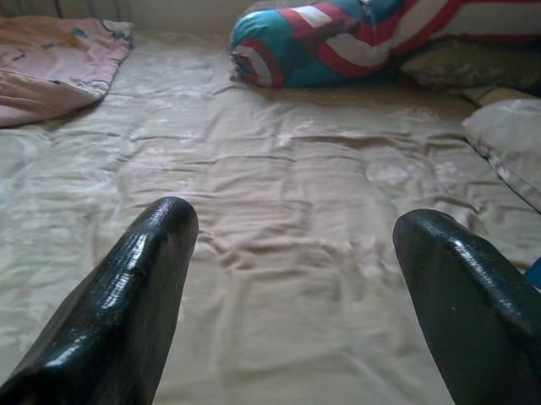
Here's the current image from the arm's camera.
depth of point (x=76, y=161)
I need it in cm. Roughly 55.3 centimetres.
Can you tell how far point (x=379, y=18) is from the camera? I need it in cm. Roughly 83.9 centimetres.
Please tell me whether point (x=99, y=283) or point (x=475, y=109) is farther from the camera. Point (x=475, y=109).
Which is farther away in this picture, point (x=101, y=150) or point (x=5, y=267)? Point (x=101, y=150).
